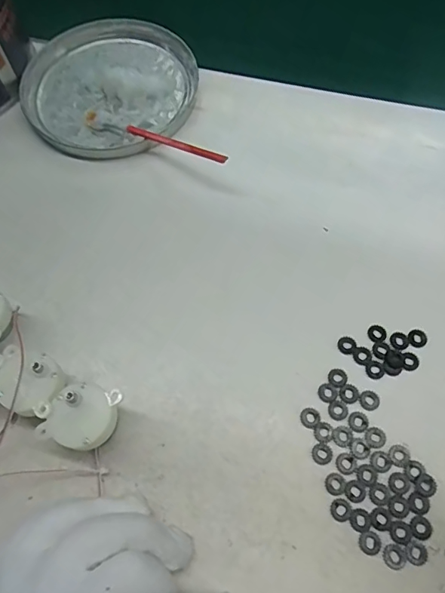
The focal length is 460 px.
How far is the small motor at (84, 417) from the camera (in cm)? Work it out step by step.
Opposite edges: (46, 408), (117, 423)
True size ≈ 3.8 cm
Size in pixels = sqrt((117 - 46)^2 + (423 - 408)^2) = 73 px
Distance = focal length * true size / size in pixels = 460 * 3.8 / 73 = 23.9 cm
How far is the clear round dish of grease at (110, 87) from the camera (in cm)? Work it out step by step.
Opposite edges: (19, 88), (198, 88)
True size ≈ 13.5 cm
Size in pixels = 198 - 19 = 179 px
Distance = focal length * true size / size in pixels = 460 * 13.5 / 179 = 34.7 cm
